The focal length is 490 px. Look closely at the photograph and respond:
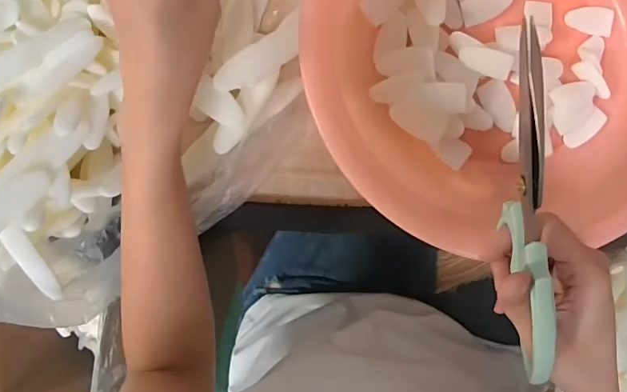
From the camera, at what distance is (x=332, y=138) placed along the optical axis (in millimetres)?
322

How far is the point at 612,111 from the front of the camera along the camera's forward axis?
0.360 meters

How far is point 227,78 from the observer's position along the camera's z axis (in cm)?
36.7

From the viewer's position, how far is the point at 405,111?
0.377m

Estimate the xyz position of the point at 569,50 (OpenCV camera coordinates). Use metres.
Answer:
(0.216, -0.122, 0.366)

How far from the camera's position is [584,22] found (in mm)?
356

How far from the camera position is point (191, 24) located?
0.274 metres

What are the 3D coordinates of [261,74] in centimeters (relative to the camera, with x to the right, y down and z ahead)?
(-4.1, -9.2, 37.2)

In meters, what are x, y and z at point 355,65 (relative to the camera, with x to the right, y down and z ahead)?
(0.031, -0.099, 0.365)

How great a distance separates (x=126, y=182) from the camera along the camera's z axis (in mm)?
305

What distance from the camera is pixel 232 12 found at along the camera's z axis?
377mm

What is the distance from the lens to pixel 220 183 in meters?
0.379
